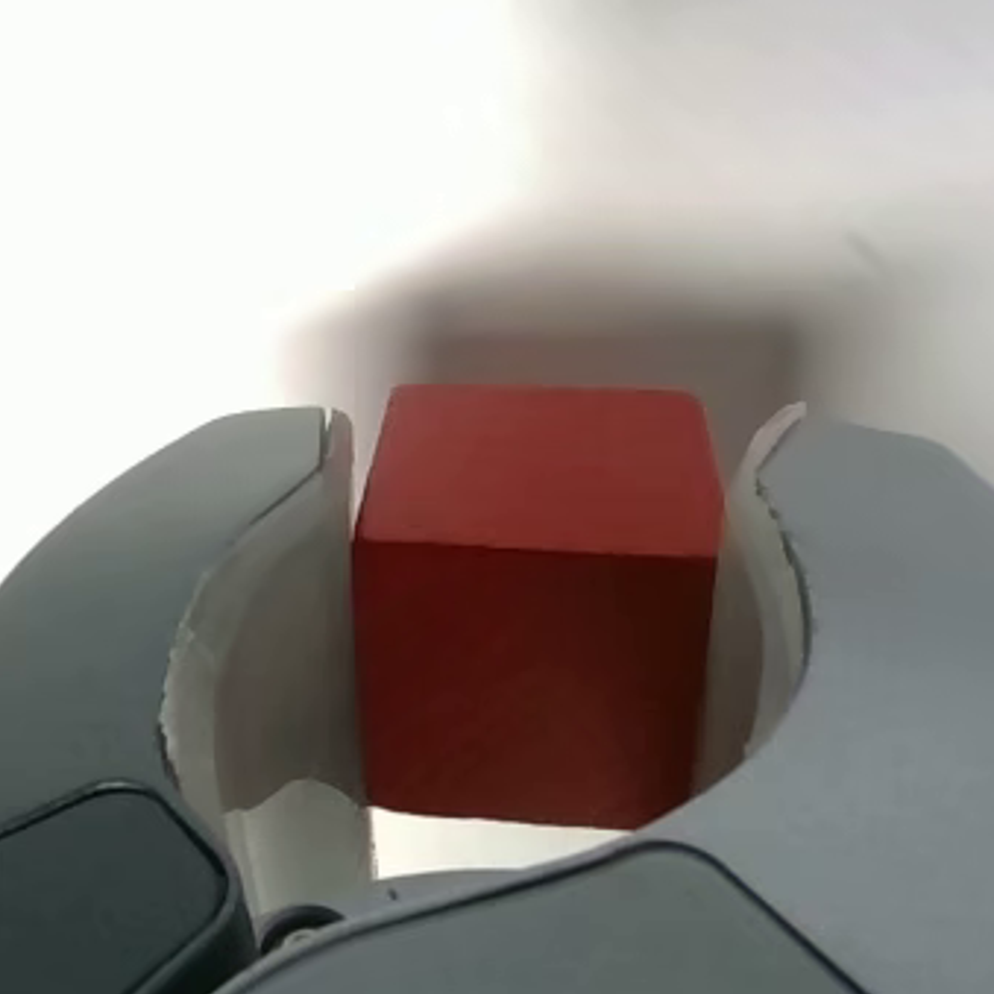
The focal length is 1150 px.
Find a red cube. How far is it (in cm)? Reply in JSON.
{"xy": [540, 523], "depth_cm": 11.5}
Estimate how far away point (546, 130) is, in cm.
15.8
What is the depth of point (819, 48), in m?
0.148
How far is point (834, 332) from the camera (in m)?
0.166
